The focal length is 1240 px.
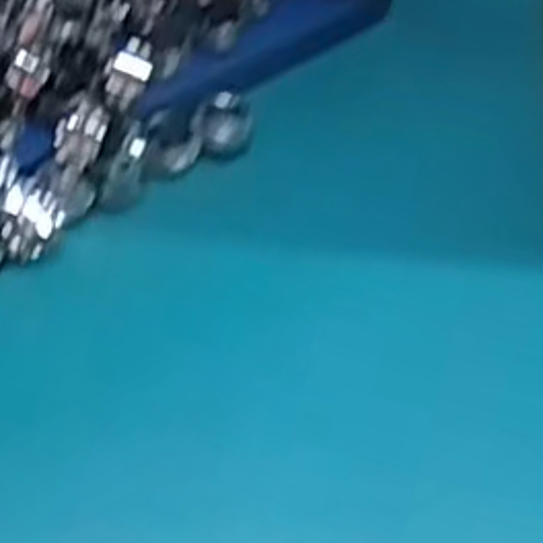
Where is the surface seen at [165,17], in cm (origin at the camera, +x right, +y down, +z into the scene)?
(-4.5, -10.7, 53.0)

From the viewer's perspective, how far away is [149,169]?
0.508m

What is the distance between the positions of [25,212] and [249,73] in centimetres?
12.2

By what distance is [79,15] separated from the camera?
0.515 meters

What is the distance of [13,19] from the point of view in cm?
50.2

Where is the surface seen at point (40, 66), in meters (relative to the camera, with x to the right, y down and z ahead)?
(-0.092, -0.081, 0.499)

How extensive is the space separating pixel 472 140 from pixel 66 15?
212mm

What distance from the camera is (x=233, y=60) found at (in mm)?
533

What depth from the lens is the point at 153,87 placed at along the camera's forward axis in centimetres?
51.5

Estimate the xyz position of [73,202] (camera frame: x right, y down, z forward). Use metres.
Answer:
(-0.077, -0.027, 0.486)

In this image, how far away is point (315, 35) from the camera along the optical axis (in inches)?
21.63

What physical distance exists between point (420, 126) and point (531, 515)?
193mm

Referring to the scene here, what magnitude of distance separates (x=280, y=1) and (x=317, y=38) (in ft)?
0.075

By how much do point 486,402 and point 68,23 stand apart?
260mm

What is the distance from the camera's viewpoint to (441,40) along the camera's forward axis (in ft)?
1.998

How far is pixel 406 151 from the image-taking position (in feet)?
1.984

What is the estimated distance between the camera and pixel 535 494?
581 millimetres
